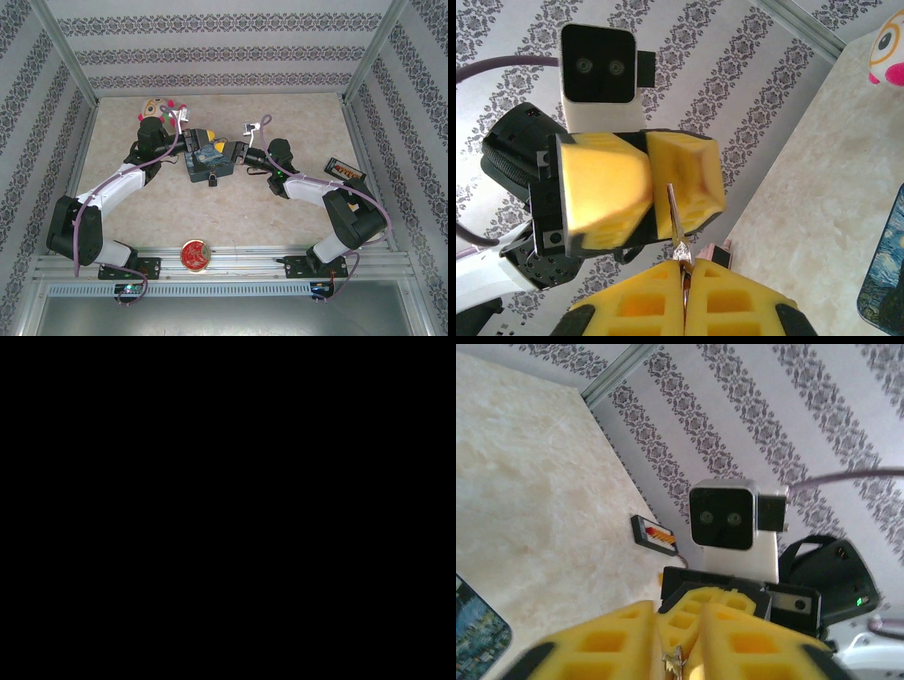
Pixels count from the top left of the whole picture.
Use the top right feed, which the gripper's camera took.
**Question:** At what distance from the camera does the spot at pixel (x=724, y=276) appear? Reply in plain English.
**Answer:** Roughly 78 millimeters from the viewpoint.

**Question:** Seen from the camera, which is farther off, the spot at pixel (x=694, y=308) or the spot at pixel (x=537, y=194)? Reply in plain English.
**Answer:** The spot at pixel (x=537, y=194) is further away.

**Question:** Can you tell how far the spot at pixel (x=643, y=63) is from the camera? Reply in plain English.
**Answer:** I'd estimate 171 millimeters.

**Question:** Could you estimate how far the spot at pixel (x=465, y=92) is from the camera? Reply in plain English.
**Answer:** I'd say 613 millimeters.

**Question:** How far does the camera sit from the spot at pixel (x=481, y=105)? Reply in plain English.
**Answer:** It's about 620 millimeters away.

**Question:** What's the range from the camera to the spot at pixel (x=724, y=72)? Reply in plain English.
**Answer:** It's about 684 millimeters away.

